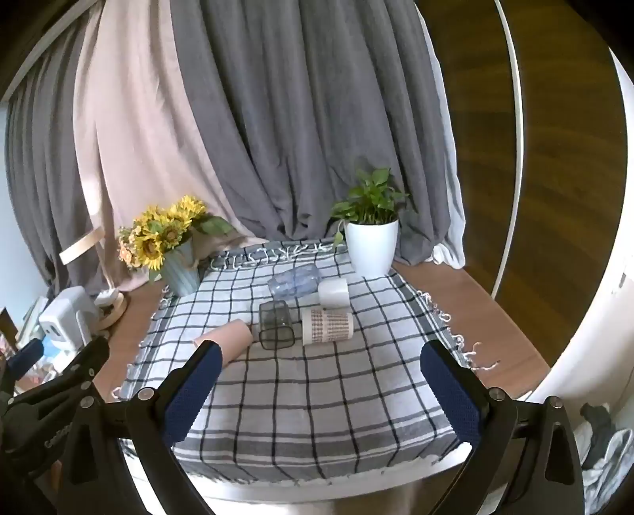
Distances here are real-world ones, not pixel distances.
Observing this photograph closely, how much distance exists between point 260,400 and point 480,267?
593 millimetres

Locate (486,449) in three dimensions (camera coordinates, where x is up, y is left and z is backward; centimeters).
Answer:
(-4.9, -4.6, -4.2)

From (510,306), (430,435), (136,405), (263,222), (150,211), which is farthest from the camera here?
(263,222)

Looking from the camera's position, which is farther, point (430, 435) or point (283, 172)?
point (283, 172)

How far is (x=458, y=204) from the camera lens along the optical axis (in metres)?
0.568

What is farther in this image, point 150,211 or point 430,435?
point 150,211

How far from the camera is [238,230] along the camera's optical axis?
74.9 centimetres

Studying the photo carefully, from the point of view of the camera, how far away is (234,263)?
74.8 centimetres

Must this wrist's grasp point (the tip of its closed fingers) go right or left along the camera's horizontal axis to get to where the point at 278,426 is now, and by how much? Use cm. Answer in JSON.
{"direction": "left", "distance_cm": 6.4}

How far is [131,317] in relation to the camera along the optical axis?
0.579 m

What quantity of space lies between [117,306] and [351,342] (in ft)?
2.385

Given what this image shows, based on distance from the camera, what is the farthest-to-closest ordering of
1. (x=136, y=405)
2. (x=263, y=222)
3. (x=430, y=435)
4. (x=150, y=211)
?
(x=263, y=222) > (x=150, y=211) > (x=430, y=435) > (x=136, y=405)

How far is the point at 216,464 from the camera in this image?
261mm

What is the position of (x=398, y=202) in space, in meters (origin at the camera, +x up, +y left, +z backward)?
(0.186, -0.207, -0.610)

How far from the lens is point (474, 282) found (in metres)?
0.562

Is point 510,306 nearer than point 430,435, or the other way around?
point 430,435

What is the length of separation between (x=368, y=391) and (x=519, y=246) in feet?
1.379

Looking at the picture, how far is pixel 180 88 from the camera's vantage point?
0.482m

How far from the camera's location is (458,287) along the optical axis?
1.824 ft

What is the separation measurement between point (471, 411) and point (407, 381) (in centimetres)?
34.0

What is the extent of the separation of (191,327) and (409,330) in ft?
1.617

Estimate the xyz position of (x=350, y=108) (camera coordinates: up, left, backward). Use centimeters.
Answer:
(41.8, -7.8, -51.7)

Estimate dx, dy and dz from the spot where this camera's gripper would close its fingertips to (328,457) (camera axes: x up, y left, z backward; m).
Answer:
(-0.220, -0.011, -0.138)

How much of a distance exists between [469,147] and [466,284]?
35.6cm

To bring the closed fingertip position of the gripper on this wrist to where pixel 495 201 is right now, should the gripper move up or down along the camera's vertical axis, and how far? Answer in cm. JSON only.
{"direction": "up", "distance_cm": 19.7}

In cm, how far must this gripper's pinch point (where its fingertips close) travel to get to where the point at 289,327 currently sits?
36.8

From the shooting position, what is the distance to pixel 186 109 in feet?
1.725
